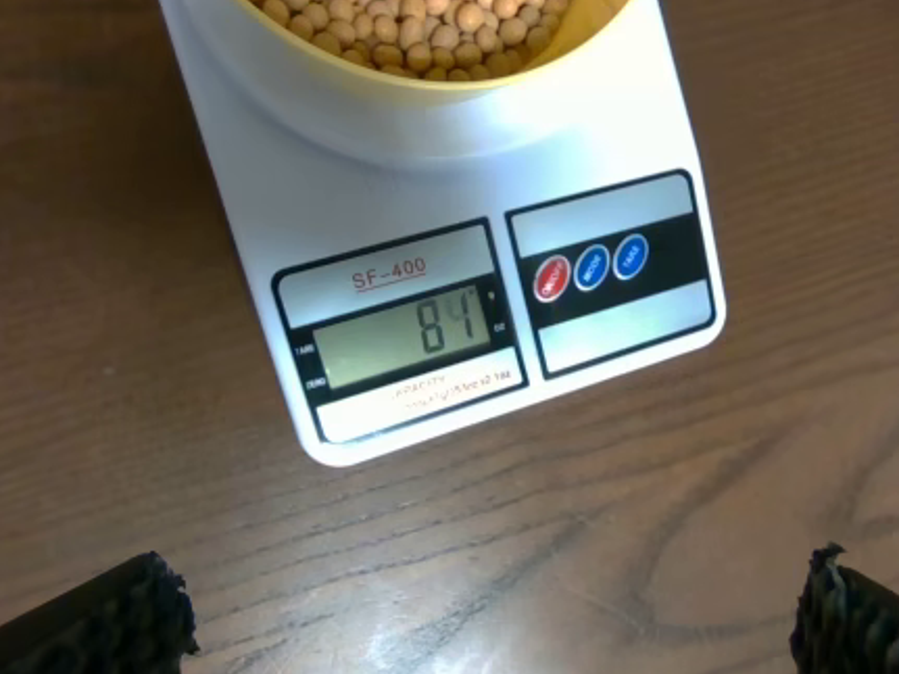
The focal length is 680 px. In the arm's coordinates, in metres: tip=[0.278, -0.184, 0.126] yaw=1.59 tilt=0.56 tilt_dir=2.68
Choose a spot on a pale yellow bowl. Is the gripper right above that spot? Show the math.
Pale yellow bowl: at (416, 97)
Where the gripper would land: (382, 480)
Error right in the image ~ -0.002 m
Error up in the image ~ 0.098 m
Image right, in the arm's axes = (cos(yaw), sin(yaw)) = (cos(1.59), sin(1.59)) = (-0.019, 1.000)
Image up, in the arm's axes = (-sin(yaw), cos(yaw)) = (-1.000, -0.019)
Move = error right * image right + error up * image up = -0.002 * (-0.019, 1.000) + 0.098 * (-1.000, -0.019) = (-0.098, -0.004) m
New position = tip + move = (0.278, -0.184) + (-0.098, -0.004) = (0.180, -0.188) m
Length of the move = sqrt((-0.098)**2 + (-0.004)**2) = 0.098 m
Lined up (within 0.02 m)? 0.098 >= 0.02, so no
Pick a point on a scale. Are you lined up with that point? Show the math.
Scale: at (480, 280)
Where the gripper would land: (382, 480)
Error right in the image ~ 0.026 m
Error up in the image ~ 0.064 m
Image right, in the arm's axes = (cos(yaw), sin(yaw)) = (cos(1.59), sin(1.59)) = (-0.019, 1.000)
Image up, in the arm's axes = (-sin(yaw), cos(yaw)) = (-1.000, -0.019)
Move = error right * image right + error up * image up = 0.026 * (-0.019, 1.000) + 0.064 * (-1.000, -0.019) = (-0.064, 0.025) m
New position = tip + move = (0.278, -0.184) + (-0.064, 0.025) = (0.214, -0.159) m
Length of the move = sqrt((-0.064)**2 + 0.025**2) = 0.069 m
Lined up (within 0.02 m)? 0.069 >= 0.02, so no
